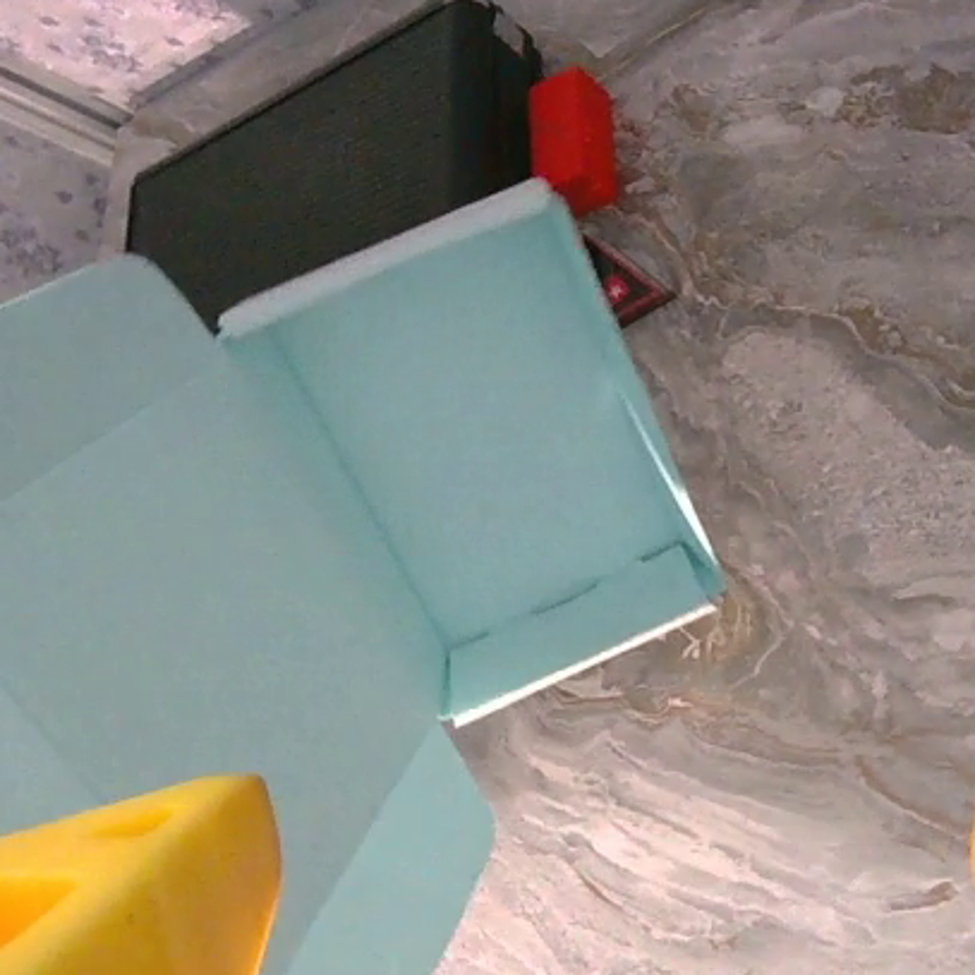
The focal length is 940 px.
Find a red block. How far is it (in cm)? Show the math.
Location: (568, 106)
Edge pixels: (566, 71), (579, 214)
Size in pixels = sqrt((579 - 566)^2 + (214 - 71)^2) = 144 px
Physical size ≈ 6.7 cm
Depth = focal length * physical size / size in pixels = 940 * 6.7 / 144 = 43.7 cm
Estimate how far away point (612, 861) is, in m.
0.39
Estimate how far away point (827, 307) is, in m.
0.38
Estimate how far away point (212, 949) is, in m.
0.08
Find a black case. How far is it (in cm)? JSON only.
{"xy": [408, 130], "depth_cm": 44.5}
